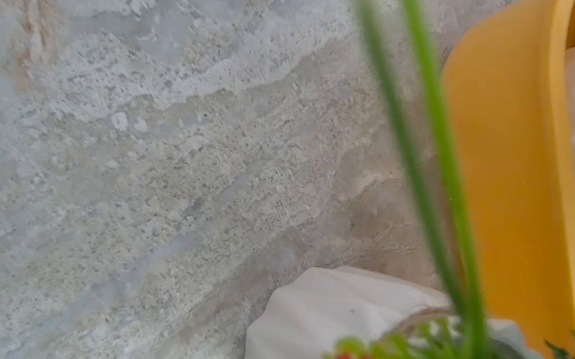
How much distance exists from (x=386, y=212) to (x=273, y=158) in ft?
0.218

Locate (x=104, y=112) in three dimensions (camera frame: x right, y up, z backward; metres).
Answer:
(-0.067, 0.022, -0.142)

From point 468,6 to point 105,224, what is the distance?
213mm

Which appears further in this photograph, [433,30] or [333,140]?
[433,30]

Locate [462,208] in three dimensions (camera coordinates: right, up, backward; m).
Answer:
(0.085, -0.014, -0.194)

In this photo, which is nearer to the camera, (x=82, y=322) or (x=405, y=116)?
(x=82, y=322)

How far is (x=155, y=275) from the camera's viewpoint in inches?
5.81

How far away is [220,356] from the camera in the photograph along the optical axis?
15.8 cm

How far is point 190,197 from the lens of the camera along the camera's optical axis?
0.155 m

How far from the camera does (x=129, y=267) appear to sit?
0.472ft

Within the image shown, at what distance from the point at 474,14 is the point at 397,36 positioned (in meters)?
0.057

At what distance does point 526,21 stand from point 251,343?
15.6cm

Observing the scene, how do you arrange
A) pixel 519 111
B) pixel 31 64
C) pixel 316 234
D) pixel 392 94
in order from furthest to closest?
pixel 392 94 > pixel 316 234 > pixel 519 111 > pixel 31 64

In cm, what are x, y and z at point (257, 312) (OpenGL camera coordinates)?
(-1.3, -5.5, -16.6)

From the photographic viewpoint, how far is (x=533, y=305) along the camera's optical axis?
6.59 inches

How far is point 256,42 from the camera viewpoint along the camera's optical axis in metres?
0.169

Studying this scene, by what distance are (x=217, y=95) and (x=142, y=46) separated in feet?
0.105

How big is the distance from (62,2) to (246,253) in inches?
4.31

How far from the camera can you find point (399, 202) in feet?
0.662

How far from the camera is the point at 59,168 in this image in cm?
13.5

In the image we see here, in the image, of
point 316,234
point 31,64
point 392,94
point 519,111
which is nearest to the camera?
point 31,64

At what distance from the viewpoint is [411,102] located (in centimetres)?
20.6

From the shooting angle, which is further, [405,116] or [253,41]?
[405,116]
